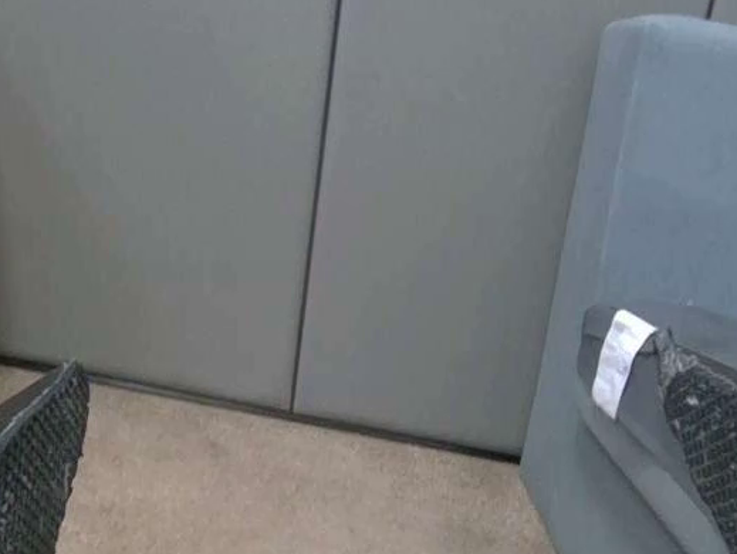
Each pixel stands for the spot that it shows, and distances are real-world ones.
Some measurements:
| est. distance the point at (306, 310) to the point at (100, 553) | 44.4 cm |
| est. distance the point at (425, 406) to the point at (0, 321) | 65.9 cm |
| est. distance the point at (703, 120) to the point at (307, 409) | 61.8 cm |
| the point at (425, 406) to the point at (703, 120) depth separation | 15.5 cm |
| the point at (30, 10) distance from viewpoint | 93.6 cm |
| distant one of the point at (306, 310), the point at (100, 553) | The point at (306, 310) |
